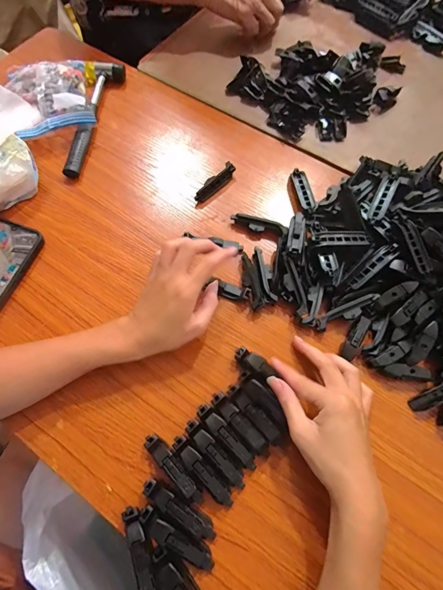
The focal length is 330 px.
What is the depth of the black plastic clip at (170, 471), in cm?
30.8
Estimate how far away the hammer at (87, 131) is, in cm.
48.5
